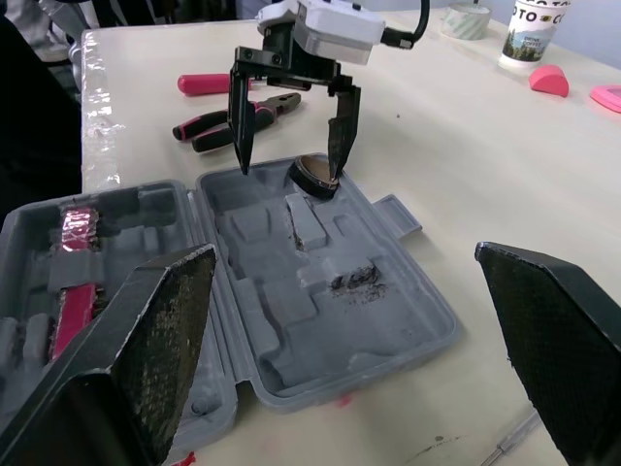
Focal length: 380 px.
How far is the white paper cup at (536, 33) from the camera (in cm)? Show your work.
Real span ≈ 5.7 cm
Opposite edges: (510, 26), (551, 37)
Apparent span = sqrt((551 - 510)^2 + (37 - 26)^2) = 42 px
Distance = focal length * real span / apparent span = 380 * 5.7 / 42 = 51.6 cm
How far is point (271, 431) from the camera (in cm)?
18.2
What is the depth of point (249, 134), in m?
0.281
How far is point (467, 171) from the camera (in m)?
0.349
